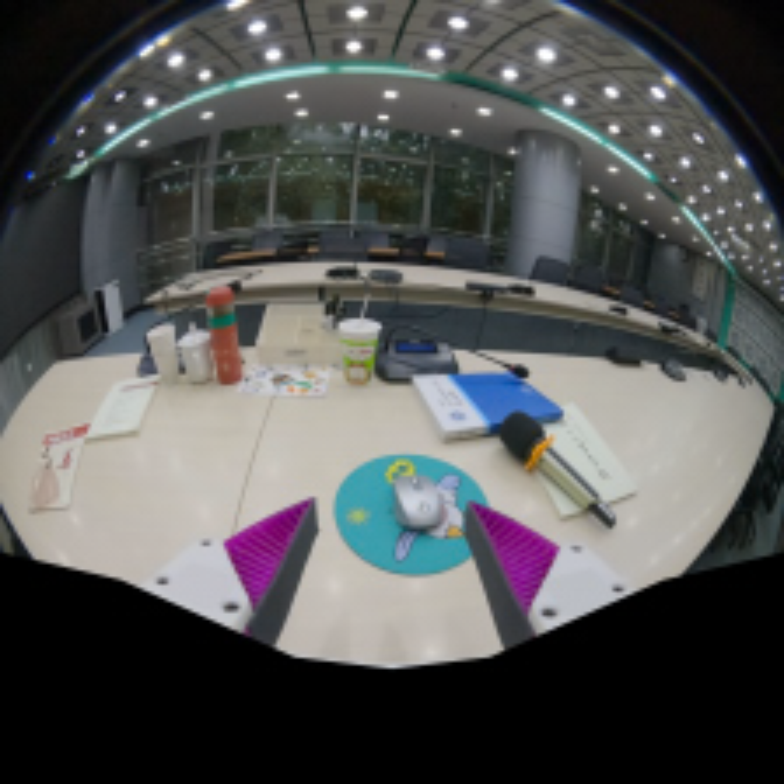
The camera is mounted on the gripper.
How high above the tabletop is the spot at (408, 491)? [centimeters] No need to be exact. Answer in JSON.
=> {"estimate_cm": 4}
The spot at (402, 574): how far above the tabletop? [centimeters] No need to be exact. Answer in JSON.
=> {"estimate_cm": 0}
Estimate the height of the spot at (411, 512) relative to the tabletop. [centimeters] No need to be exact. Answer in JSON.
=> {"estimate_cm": 3}
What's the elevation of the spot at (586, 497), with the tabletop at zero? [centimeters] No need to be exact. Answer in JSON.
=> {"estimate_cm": 4}
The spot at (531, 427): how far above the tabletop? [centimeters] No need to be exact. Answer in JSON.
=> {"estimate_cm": 7}
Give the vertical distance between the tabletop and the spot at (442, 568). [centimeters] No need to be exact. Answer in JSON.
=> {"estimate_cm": 0}
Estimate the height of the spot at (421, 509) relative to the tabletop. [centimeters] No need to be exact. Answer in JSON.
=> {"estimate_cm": 3}
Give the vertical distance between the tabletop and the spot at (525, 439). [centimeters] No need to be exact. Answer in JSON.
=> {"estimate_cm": 6}
